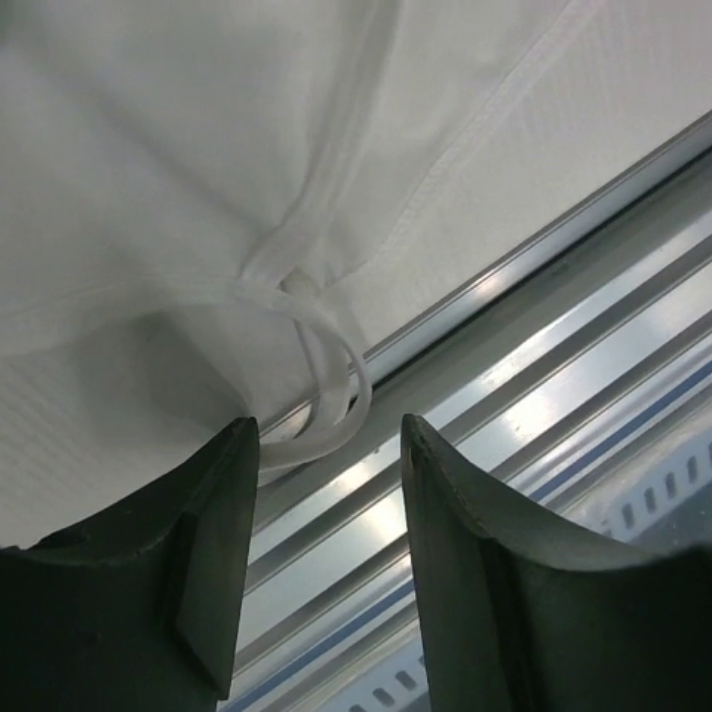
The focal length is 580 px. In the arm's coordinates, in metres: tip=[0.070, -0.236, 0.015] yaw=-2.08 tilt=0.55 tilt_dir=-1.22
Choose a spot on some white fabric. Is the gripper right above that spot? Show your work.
White fabric: pixel (347, 155)
Spot straight below the gripper: (313, 412)
Offset right in the picture ≈ 0.008 m
Offset up in the picture ≈ 0.068 m
Picture right, in the arm's axes = (cos(yaw), sin(yaw)) = (cos(-2.08), sin(-2.08)) = (-0.487, -0.873)
Picture up, in the arm's axes = (-sin(yaw), cos(yaw)) = (0.873, -0.487)
Move = offset right × picture right + offset up × picture up = 0.008 × (-0.487, -0.873) + 0.068 × (0.873, -0.487) = (0.055, -0.040) m
Target = tip + move = (0.070, -0.236) + (0.055, -0.040) = (0.125, -0.276) m
Length of the move = √(0.055² + (-0.040)²) = 0.068 m
Lined up (within 0.02 m)? 0.068 ≥ 0.02, so no
